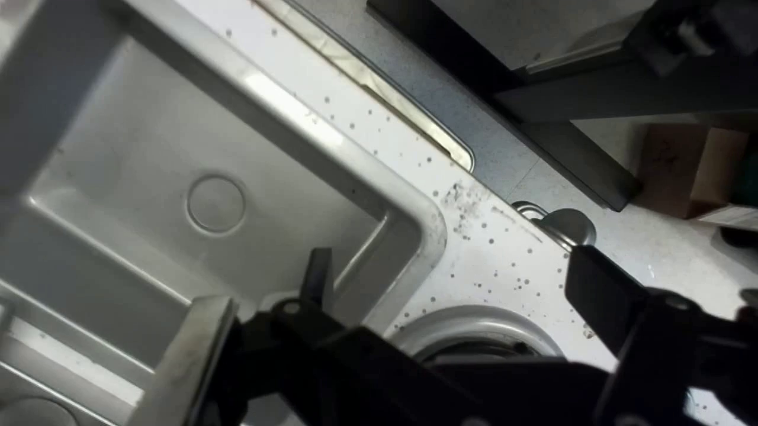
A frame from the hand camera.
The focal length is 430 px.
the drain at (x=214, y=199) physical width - 4.0 cm
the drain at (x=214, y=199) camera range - 30.9 cm
